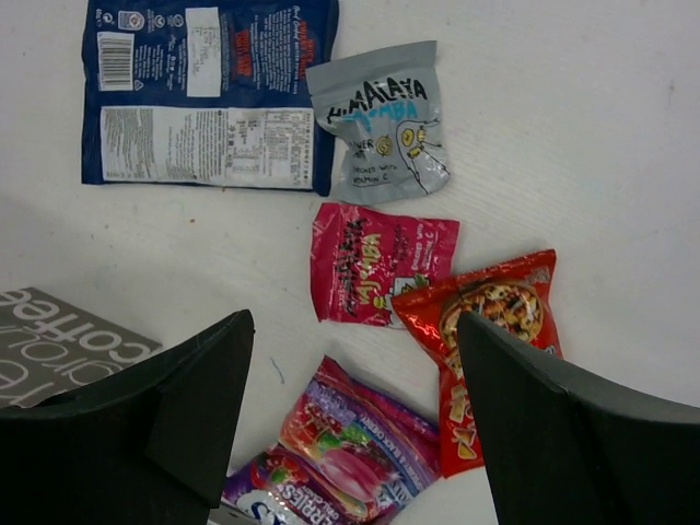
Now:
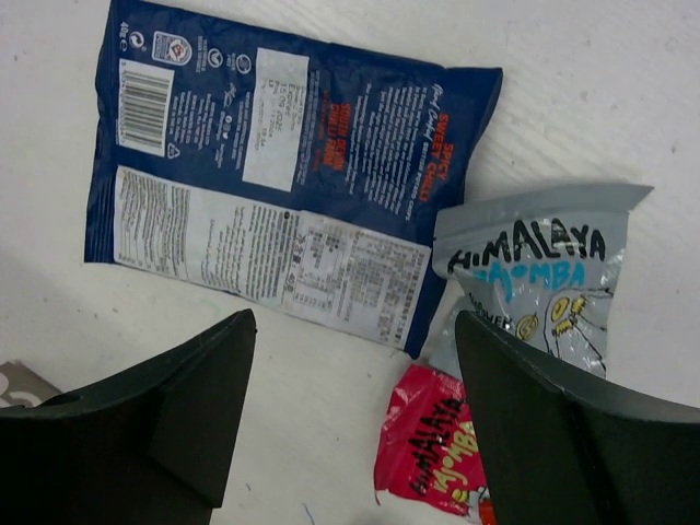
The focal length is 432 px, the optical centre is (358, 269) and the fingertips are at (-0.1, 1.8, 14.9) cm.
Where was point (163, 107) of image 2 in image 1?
[129, 57]
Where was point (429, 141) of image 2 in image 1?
[298, 40]
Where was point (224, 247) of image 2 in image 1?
[180, 144]
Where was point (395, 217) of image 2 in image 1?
[288, 94]
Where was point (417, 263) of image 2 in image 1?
[306, 120]
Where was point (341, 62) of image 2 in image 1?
[238, 5]
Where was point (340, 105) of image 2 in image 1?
[241, 32]
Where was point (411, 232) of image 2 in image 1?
[299, 101]
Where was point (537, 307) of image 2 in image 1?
[388, 131]
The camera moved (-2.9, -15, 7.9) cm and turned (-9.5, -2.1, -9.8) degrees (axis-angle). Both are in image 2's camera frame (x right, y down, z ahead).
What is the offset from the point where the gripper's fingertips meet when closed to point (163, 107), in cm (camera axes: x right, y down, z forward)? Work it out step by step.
Match in image 1: (129, 57)
Lens distortion: small
With the camera's turn undone = (129, 57) rotated by (9.5, 2.1, 9.8) degrees = (174, -75)
Disparity in y = -75 - 107 = -182 px
Pixels from centre = -75 - 269 = -344 px
Depth = (focal length * move down - pixels from centre * move ahead) / disparity = (432 * (-15) - (-344) * 7.9) / (-182) = (-6480 - (-2717.6)) / (-182) = -3762.4 / (-182) = 20.7 cm
Right of the camera ~ -9.5 cm
Down from the camera ~ -7.8 cm
Offset = (right, down, depth) - fingertips = (-9.5, -7.8, 20.7) - (-0.1, 1.8, 14.9) = (-9.4, -9.6, 5.8) cm
Would the fingertips close on that exact spot? no
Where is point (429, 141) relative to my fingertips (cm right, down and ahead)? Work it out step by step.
Match in image 1: (298, 40)
Lens distortion: small
With the camera's turn undone = (298, 40) rotated by (9.5, 2.1, 9.8) degrees = (359, -67)
Disparity in y = -67 - 141 = -208 px
Pixels from centre = -67 - 269 = -336 px
Depth = (focal length * move down - pixels from centre * move ahead) / disparity = (432 * (-15) - (-336) * 7.9) / (-208) = (-6480 - (-2654.4)) / (-208) = -3825.6 / (-208) = 18.4 cm
Right of the camera = (x - centre x) * depth / focal length = (429 - 358) * 18.4 / 432 = 3.0 cm
Down from the camera = (y - centre y) * depth / focal length = (141 - 269) * 18.4 / 432 = -5.5 cm
Offset = (right, down, depth) - fingertips = (3.0, -5.5, 18.4) - (-0.1, 1.8, 14.9) = (3.1, -7.3, 3.5) cm
Would the fingertips close on that exact spot? no
